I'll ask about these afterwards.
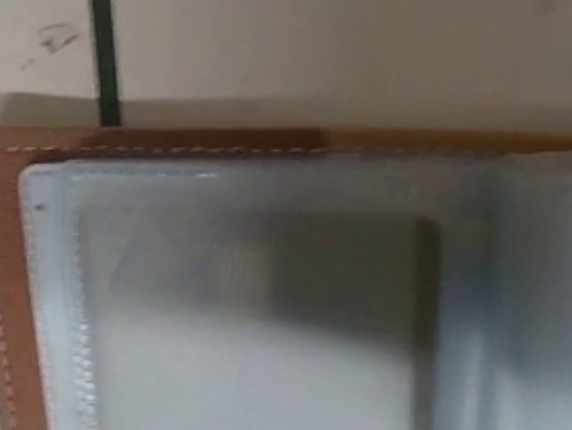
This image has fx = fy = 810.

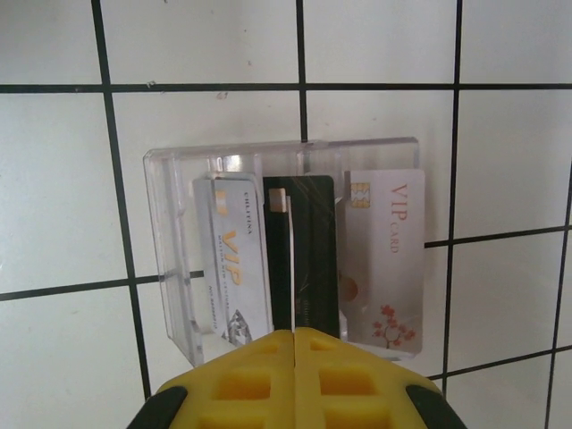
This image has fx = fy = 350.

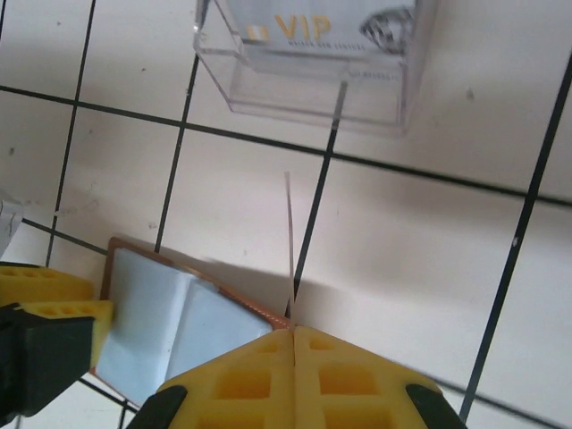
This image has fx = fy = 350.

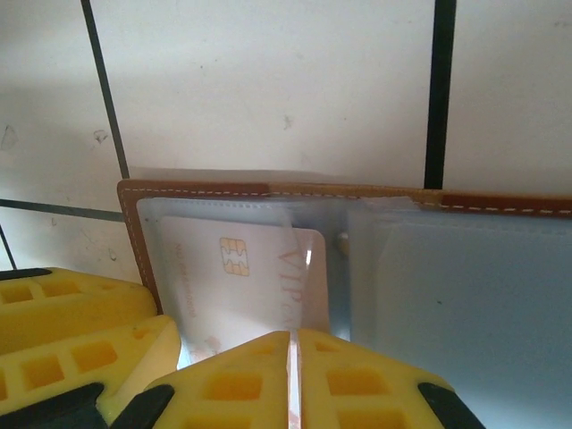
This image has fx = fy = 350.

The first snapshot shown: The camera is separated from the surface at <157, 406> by 131 mm.
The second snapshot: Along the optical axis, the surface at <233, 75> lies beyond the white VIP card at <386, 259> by 25 mm.
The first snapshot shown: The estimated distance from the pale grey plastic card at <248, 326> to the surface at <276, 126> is 31 mm.
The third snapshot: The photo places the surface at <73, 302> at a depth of 214 mm.
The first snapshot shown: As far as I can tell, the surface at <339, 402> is 124 mm from the camera.
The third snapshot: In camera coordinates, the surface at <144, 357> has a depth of 231 mm.
